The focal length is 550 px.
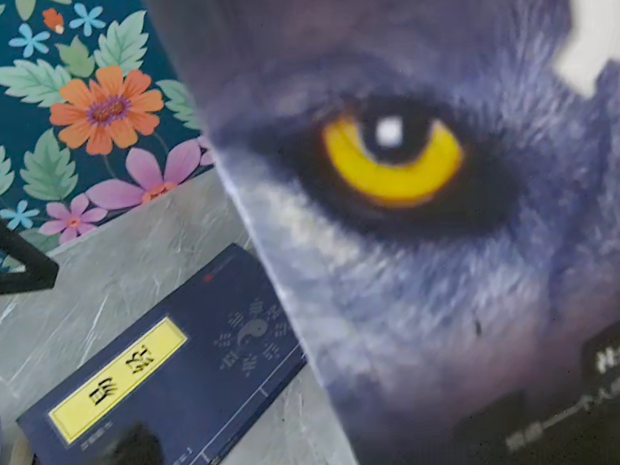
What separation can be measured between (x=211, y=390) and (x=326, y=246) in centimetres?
37.7

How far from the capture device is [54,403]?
459 millimetres

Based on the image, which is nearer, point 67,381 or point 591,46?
point 591,46

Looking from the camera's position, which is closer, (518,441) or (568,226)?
(568,226)

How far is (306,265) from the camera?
0.082 metres

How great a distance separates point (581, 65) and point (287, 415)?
0.373 metres

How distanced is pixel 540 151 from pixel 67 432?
434 mm

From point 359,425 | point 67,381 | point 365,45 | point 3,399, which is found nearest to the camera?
point 365,45

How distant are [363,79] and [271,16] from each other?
0.046ft

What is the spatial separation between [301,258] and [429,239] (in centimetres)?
1.9

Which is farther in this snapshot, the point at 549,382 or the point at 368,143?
the point at 549,382

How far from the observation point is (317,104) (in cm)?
7.3

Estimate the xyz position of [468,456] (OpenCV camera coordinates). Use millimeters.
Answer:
(31, 39, 107)

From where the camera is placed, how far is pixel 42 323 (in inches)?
22.03

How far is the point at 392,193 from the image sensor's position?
80mm

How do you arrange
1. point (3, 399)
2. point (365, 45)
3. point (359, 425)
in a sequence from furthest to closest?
point (3, 399), point (359, 425), point (365, 45)

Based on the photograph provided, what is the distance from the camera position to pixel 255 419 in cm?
42.2

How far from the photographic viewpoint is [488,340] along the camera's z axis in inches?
3.73

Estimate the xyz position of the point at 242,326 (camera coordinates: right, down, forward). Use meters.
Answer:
(-0.046, 0.064, 0.464)

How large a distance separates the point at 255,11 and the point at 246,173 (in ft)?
0.065

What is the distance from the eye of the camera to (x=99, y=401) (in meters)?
0.456

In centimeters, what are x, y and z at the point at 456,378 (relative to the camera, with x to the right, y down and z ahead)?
(2.6, 2.3, 9.7)

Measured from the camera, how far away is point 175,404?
0.440 m
